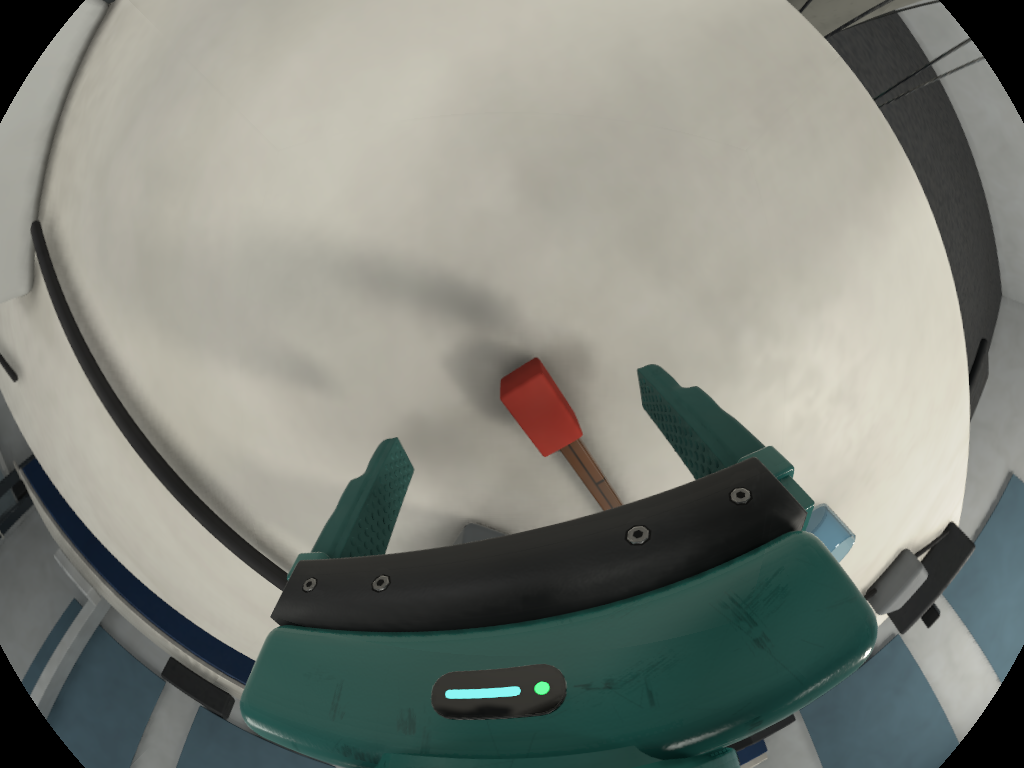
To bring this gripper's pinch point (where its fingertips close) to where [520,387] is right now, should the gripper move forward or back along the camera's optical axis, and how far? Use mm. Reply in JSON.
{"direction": "forward", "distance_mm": 21}

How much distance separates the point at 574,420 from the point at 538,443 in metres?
0.023

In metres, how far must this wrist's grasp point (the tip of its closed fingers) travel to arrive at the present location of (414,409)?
0.087

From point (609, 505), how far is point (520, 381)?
121 mm

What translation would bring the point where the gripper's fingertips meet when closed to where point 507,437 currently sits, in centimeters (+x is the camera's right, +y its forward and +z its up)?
(-0.6, 6.7, -1.7)

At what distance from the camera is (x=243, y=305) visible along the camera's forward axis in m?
0.180

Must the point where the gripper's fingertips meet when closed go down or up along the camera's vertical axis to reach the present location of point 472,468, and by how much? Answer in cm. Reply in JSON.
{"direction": "down", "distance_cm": 4.0}

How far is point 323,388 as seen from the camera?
204mm

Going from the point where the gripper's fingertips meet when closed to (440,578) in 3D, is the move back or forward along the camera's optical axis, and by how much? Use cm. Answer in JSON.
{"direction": "back", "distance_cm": 9.5}

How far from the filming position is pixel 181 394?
0.202 meters

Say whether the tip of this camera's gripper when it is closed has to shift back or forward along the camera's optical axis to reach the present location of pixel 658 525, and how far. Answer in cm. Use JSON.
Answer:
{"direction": "back", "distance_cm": 9.8}

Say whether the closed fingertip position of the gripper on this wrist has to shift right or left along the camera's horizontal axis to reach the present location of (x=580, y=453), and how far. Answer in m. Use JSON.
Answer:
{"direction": "right", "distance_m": 0.040}

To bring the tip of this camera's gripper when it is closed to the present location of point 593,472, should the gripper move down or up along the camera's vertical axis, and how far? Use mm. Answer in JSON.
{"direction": "down", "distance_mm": 40}

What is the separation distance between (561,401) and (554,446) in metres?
0.027

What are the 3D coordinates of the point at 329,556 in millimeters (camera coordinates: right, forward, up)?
(-55, 86, -52)

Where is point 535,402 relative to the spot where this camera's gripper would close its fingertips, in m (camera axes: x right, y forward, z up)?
(0.009, 0.024, 0.008)

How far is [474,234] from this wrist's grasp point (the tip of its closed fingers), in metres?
0.102

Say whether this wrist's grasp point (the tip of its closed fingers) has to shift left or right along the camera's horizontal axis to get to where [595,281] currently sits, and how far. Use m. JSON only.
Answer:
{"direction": "right", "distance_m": 0.043}

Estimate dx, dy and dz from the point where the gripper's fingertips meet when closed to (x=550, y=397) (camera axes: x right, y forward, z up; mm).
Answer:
(16, 23, 11)

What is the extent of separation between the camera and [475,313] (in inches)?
7.43
